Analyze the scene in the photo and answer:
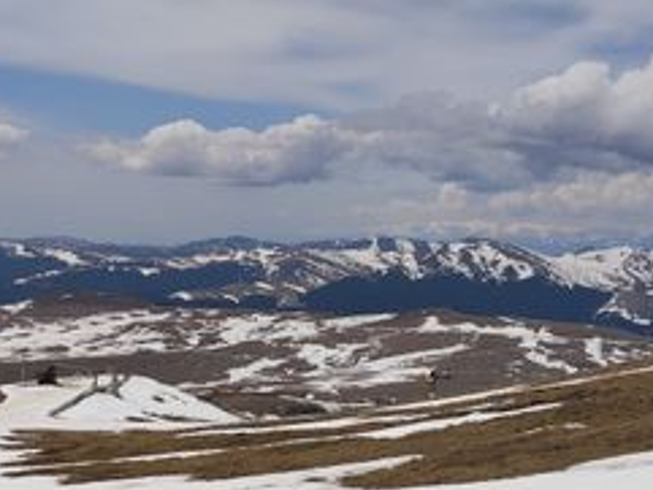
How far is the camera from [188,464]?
6242 cm

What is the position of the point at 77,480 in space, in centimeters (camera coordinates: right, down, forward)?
(-1271, 1209, 5950)

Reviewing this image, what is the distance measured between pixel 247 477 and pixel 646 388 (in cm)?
2107

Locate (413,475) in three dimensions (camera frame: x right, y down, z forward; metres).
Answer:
(3.36, 8.93, 44.76)

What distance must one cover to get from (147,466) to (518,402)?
2322 centimetres

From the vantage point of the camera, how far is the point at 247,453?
209 feet

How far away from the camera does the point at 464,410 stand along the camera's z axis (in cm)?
7391

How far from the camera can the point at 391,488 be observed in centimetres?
4252

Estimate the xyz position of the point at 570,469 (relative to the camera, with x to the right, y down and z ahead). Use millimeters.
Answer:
(8417, 7783, 39881)

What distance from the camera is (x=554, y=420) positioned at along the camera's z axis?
180 feet

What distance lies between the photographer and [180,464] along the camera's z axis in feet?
206

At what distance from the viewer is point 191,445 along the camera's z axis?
78885 millimetres

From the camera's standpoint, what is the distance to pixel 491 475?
137 ft

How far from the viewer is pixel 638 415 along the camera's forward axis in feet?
165
